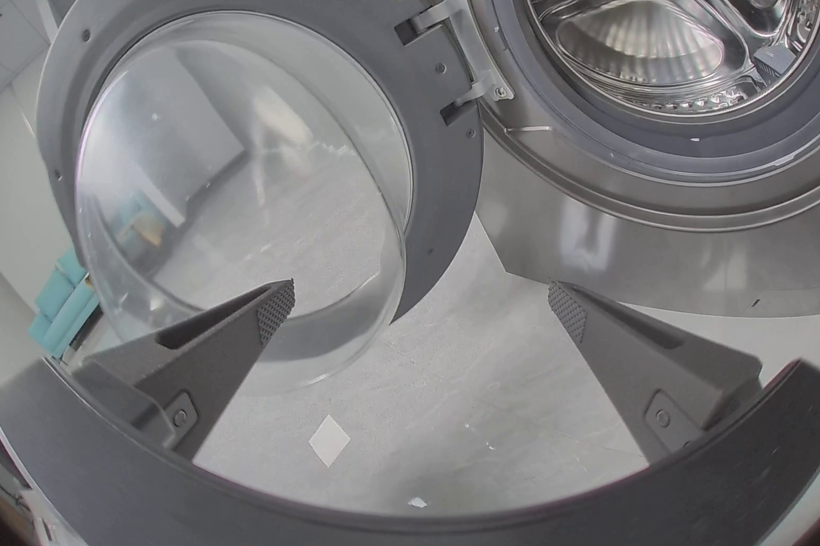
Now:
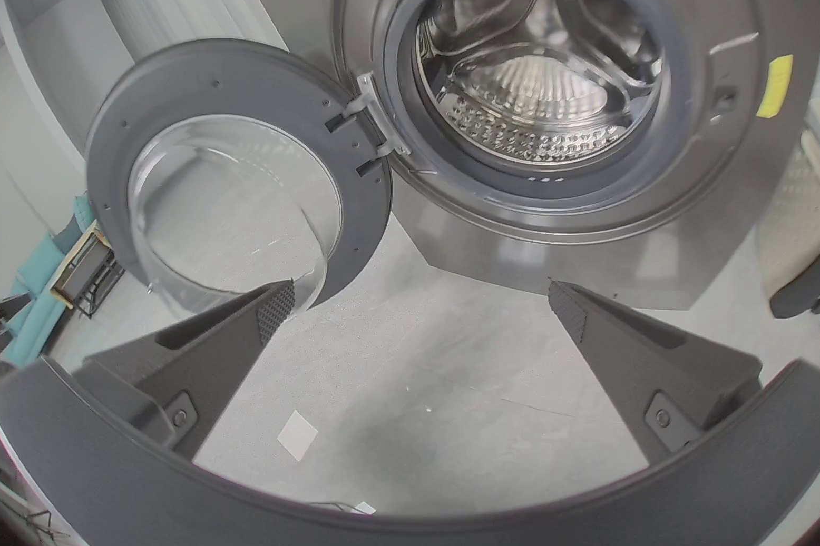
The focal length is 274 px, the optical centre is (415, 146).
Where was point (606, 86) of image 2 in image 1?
[724, 36]
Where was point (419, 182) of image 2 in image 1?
[520, 148]
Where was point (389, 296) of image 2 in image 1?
[452, 311]
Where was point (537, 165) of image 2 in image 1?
[686, 115]
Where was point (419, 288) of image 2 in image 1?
[491, 302]
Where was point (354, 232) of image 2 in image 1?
[428, 218]
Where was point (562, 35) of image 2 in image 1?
out of view
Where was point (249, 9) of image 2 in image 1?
out of view
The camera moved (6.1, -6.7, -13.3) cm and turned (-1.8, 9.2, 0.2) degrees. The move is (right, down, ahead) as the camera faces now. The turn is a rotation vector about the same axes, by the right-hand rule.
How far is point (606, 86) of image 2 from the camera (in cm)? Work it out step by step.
Same point in image 1: (724, 36)
Lens distortion: too large to triangulate
Estimated depth ~ 44.2 cm
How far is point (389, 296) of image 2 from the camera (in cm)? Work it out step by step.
Same point in image 1: (452, 311)
Lens distortion: too large to triangulate
Estimated depth ~ 66.0 cm
